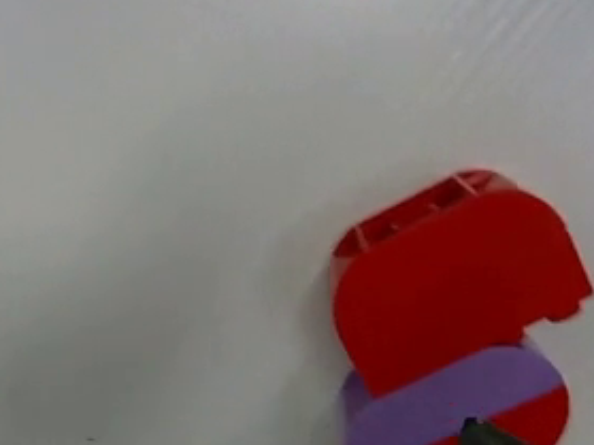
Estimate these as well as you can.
pixel 392,182 depth (m):
0.240
estimated 3D distance, pixel 35,260 to pixel 392,182 (m):
0.107
pixel 254,126 → pixel 1,326 length (m):
0.098
